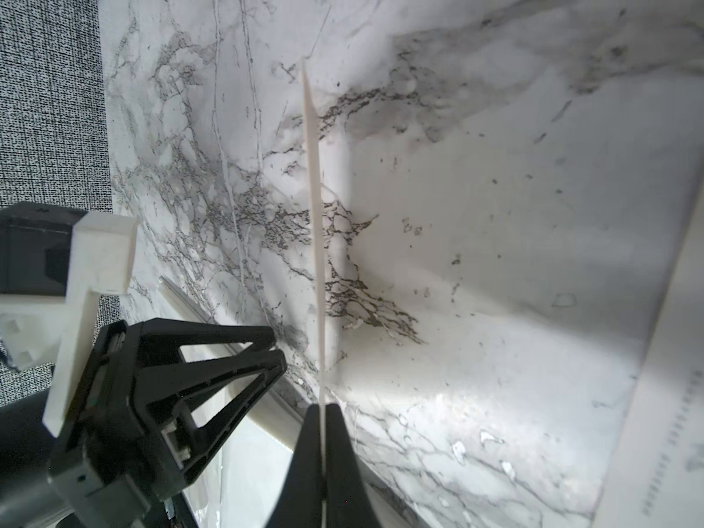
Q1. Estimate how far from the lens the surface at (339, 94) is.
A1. From where the picture was taken, the surface at (339, 94) is about 15.5 cm away.

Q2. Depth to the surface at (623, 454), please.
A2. The surface at (623, 454) lies at roughly 10.4 cm from the camera.

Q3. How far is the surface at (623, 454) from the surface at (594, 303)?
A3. The actual distance between the surface at (623, 454) and the surface at (594, 303) is close to 4.6 cm.

